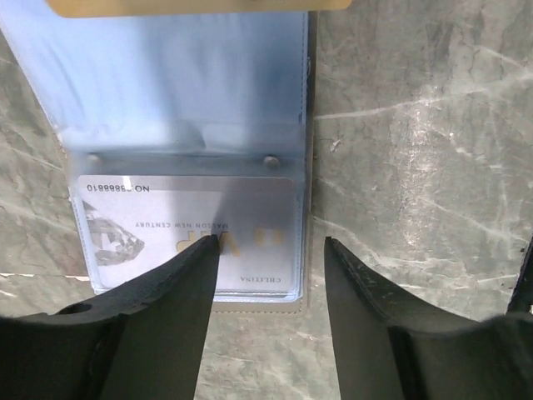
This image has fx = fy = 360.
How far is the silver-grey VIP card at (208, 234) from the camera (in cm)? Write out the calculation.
True size ≈ 9.2 cm
Edges: (82, 233), (300, 236)
Size in pixels = √((300 - 82)² + (236 - 233)²) = 218 px
Distance from the camera = focal length × true size / size in pixels = 360 × 9.2 / 218 = 15.2 cm
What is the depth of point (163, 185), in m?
0.140
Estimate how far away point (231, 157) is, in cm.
14.1
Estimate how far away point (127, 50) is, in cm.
11.9
